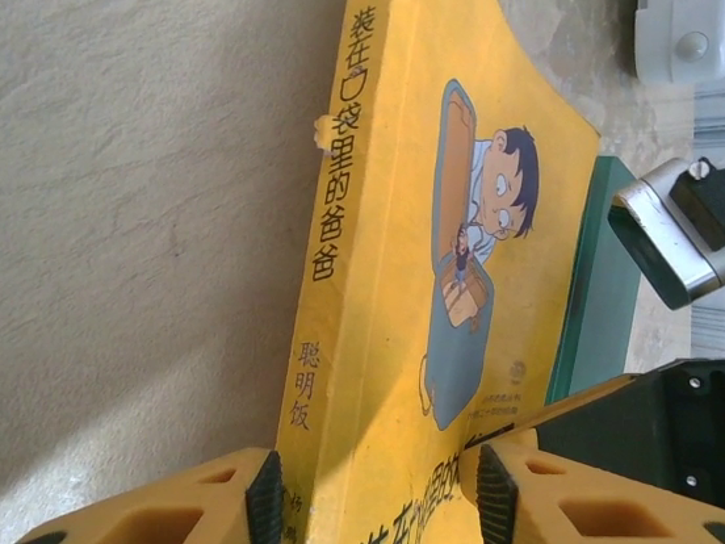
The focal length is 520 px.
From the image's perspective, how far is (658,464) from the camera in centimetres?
13.3

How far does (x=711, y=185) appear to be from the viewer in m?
0.135

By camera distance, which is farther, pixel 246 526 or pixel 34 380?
pixel 34 380

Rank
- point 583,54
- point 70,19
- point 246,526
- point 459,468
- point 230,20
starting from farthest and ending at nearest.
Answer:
1. point 583,54
2. point 459,468
3. point 230,20
4. point 70,19
5. point 246,526

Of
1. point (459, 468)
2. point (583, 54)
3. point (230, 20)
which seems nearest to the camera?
point (230, 20)

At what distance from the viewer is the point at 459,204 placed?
0.429 ft

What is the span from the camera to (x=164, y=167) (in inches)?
4.18

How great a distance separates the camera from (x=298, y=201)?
0.132 meters

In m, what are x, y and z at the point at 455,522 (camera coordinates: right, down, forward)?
(0.027, 0.073, 0.147)

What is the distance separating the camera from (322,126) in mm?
105

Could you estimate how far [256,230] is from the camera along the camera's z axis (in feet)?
0.405

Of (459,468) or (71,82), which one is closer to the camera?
(71,82)

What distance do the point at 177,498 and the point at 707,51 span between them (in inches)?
11.60

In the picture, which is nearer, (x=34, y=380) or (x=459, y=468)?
(x=34, y=380)

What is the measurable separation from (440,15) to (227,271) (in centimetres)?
7.4

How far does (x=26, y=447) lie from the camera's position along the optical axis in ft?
0.305

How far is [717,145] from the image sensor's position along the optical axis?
45.1 centimetres

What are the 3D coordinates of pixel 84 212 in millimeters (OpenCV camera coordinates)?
(-52, -11, 96)

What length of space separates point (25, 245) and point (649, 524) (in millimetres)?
105

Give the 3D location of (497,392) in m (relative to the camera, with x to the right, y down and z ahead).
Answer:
(0.043, 0.038, 0.161)

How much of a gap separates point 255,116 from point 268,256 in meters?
0.033

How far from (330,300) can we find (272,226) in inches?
1.43

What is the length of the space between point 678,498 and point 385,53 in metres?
0.088
